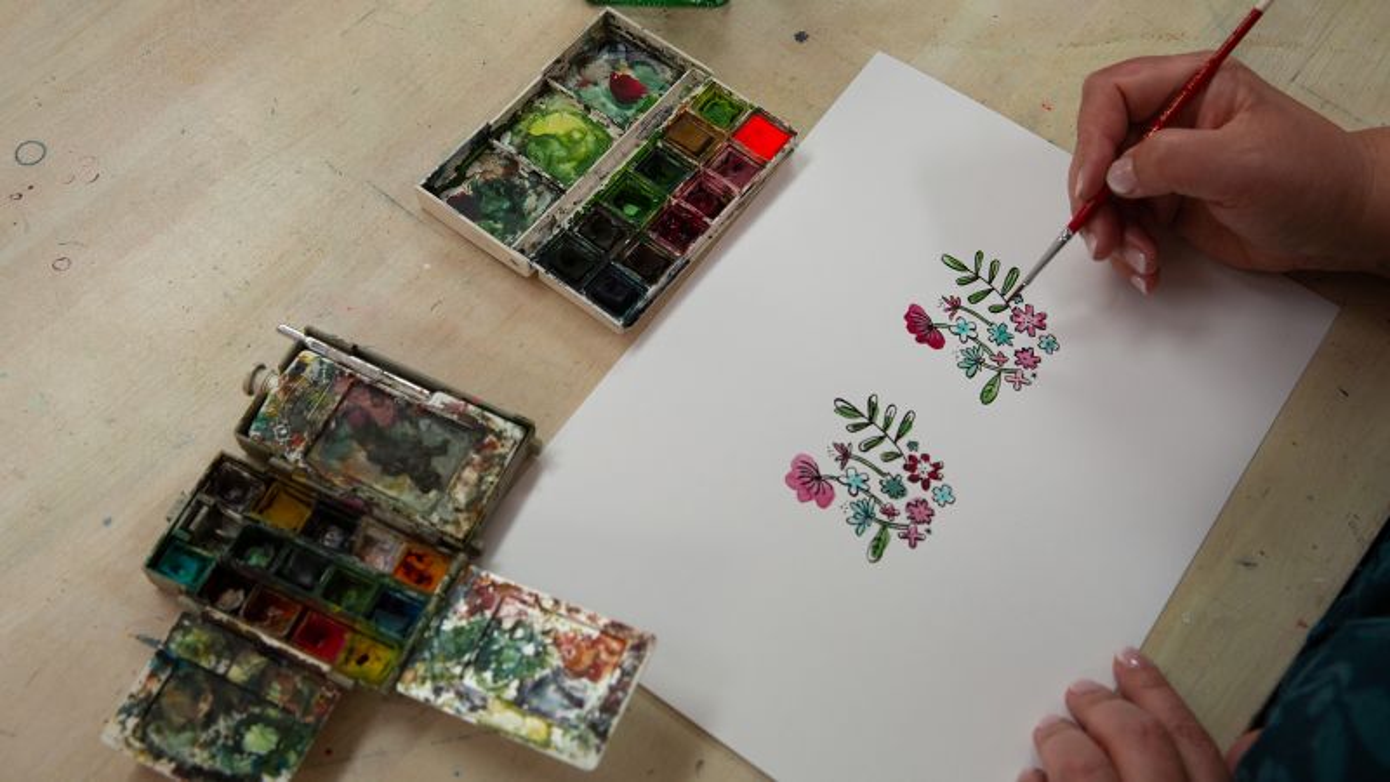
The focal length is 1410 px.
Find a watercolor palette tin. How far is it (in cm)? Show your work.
Pixel: (610, 171)
Opposite edges: (450, 226), (777, 119)
Size in the image = √((777 − 450)² + (226 − 119)²) = 344 px
True size ≈ 14.6 cm
Distance = focal length × true size / size in the image = 1410 × 14.6 / 344 = 59.8 cm
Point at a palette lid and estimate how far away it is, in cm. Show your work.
Pixel: (386, 437)
Opposite edges: (251, 388), (508, 485)
Size in the image = √((508 − 251)² + (485 − 388)²) = 275 px
True size ≈ 10.2 cm
Distance = focal length × true size / size in the image = 1410 × 10.2 / 275 = 52.3 cm
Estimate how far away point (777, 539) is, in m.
0.554
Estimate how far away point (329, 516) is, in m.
0.531
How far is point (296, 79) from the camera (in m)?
0.615
